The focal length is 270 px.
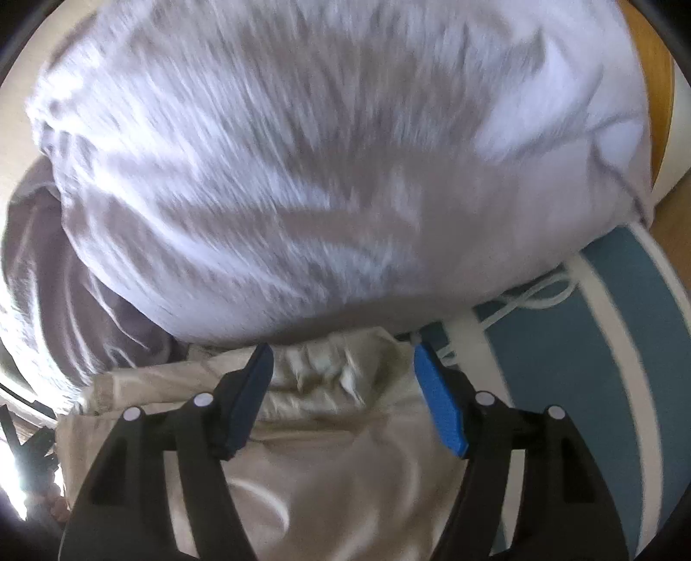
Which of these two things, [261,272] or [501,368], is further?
[501,368]

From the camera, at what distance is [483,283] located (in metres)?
0.14

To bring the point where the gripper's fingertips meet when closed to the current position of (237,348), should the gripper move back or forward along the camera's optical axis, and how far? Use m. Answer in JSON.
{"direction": "forward", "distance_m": 0.051}

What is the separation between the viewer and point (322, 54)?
6.7 centimetres

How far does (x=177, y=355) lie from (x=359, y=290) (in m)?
0.20

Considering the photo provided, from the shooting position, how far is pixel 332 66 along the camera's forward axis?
0.07 m

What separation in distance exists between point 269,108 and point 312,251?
0.06 m

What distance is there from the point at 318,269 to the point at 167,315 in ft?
0.38

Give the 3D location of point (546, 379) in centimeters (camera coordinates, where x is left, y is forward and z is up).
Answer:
(-13.3, 12.7, -6.4)

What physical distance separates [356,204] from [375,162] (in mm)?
19

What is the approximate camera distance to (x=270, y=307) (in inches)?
5.56

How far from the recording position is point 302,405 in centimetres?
15.0

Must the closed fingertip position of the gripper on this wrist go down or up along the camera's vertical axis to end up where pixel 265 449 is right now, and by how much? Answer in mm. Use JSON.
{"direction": "down", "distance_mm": 71}

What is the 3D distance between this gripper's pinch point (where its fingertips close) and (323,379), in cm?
3.4

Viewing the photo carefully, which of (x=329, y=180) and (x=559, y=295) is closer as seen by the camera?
(x=329, y=180)

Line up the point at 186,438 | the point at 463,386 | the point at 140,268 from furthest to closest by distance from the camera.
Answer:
the point at 140,268 → the point at 463,386 → the point at 186,438

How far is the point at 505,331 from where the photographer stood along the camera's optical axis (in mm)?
156

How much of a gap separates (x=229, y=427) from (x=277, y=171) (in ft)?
0.29

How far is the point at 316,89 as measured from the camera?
0.249ft

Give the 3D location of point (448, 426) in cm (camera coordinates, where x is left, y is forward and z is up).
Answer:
(-3.4, 7.3, -4.7)

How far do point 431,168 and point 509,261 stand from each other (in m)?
0.08

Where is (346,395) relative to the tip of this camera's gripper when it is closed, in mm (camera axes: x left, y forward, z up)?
(0, 20, -31)

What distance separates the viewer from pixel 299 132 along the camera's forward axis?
0.09m

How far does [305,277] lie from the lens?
0.13m

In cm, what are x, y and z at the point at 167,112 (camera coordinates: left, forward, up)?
(7.1, 7.3, 6.9)

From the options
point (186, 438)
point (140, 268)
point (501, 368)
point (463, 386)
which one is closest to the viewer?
point (186, 438)
